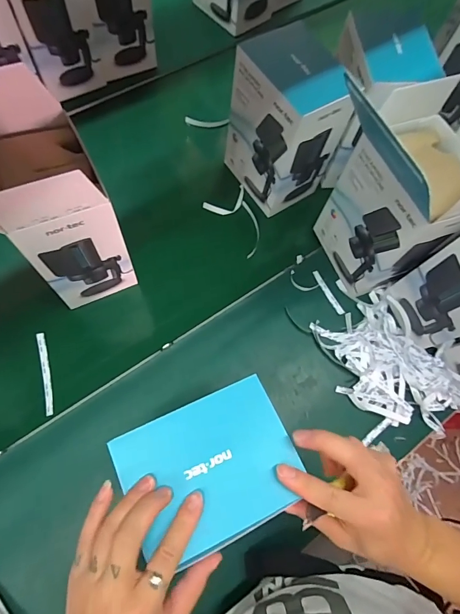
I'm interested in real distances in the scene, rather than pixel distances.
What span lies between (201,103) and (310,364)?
73.6cm

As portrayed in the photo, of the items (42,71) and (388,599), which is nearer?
(388,599)

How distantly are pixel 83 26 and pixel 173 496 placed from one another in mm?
748

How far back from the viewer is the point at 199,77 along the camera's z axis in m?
0.922

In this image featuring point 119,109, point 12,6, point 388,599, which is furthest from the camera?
point 119,109

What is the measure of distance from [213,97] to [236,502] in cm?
95.6

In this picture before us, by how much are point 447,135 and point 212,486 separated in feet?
1.686

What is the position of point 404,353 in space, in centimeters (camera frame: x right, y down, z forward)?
(28.6, 7.6, 61.3)

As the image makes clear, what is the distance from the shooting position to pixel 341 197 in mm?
566

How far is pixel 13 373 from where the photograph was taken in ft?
2.165

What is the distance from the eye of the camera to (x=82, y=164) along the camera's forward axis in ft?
1.454

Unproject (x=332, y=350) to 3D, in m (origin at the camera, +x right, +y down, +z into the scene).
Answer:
(0.167, 0.071, 0.609)

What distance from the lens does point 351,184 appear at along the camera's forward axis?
529 millimetres

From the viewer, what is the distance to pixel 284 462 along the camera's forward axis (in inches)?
12.59

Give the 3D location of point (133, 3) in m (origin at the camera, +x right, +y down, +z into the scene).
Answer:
(-0.169, -0.533, 0.656)

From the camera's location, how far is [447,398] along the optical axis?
596 mm

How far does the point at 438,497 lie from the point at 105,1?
1627mm

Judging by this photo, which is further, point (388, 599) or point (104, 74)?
point (104, 74)

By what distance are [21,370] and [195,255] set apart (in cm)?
57.4

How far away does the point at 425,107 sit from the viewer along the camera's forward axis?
0.466 metres

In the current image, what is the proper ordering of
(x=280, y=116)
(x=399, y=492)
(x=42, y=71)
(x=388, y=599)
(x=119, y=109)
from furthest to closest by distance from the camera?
(x=119, y=109) > (x=42, y=71) > (x=280, y=116) > (x=388, y=599) > (x=399, y=492)

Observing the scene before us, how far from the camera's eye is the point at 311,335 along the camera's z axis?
2.034 feet

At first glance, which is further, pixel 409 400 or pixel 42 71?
pixel 42 71
